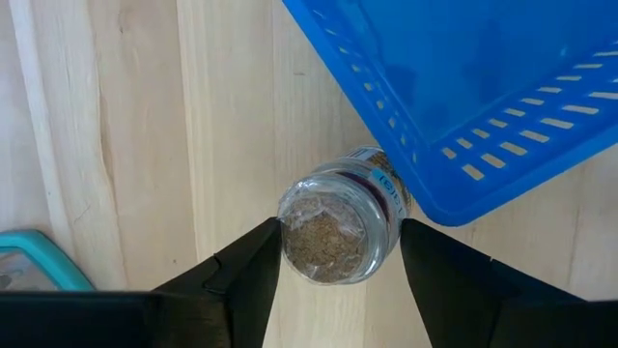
Measured against the blue tray located at <502, 87>, the small spice jar located at <337, 227> falls to the left in the image.
Gripper direction (vertical, image) to get away from the blue tray located at <502, 87>: down.
The blue tray located at <502, 87> is the target; the vertical direction the small spice jar located at <337, 227> needs to travel in the image is up.
